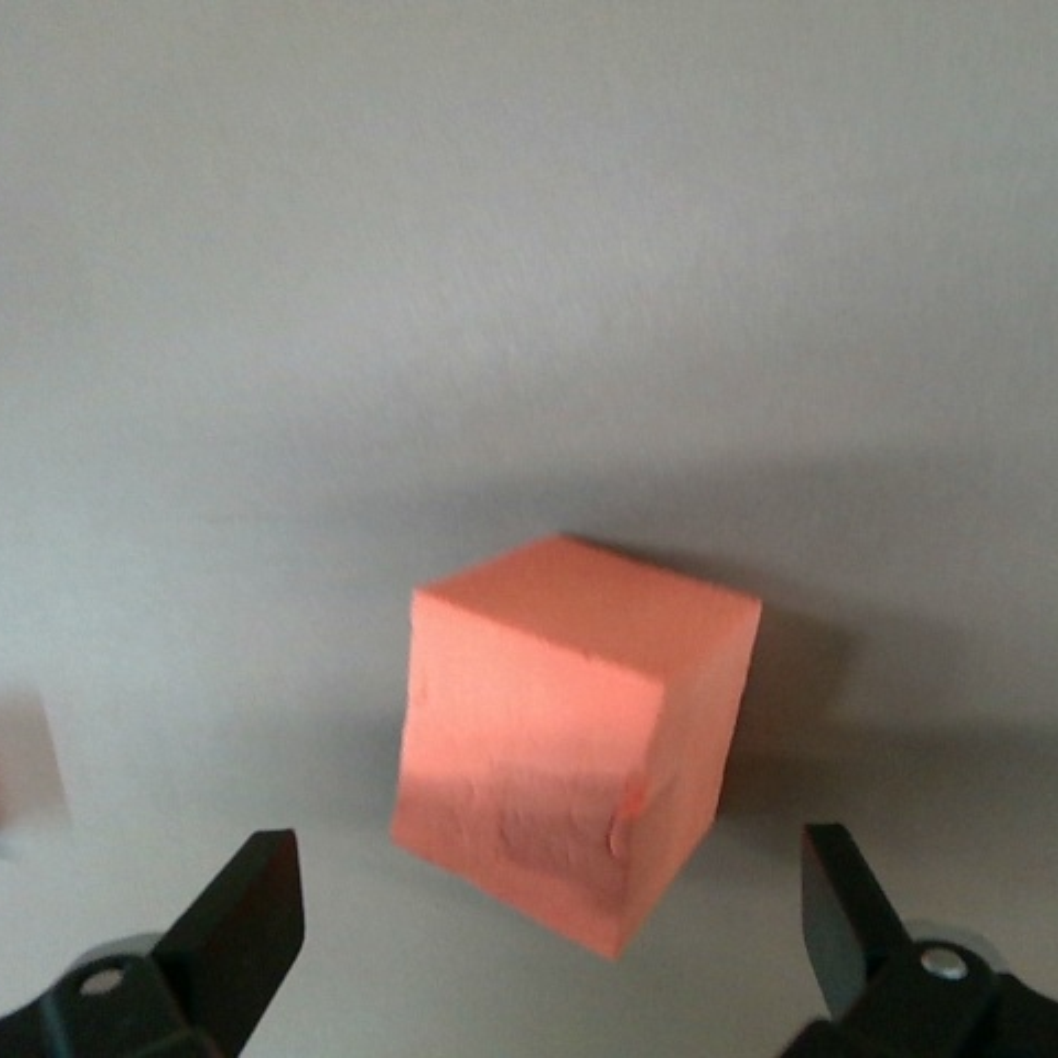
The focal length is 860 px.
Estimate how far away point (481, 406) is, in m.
0.228
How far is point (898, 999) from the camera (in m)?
0.098
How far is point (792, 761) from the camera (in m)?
0.203
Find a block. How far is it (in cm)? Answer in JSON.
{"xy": [576, 671], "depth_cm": 14.7}
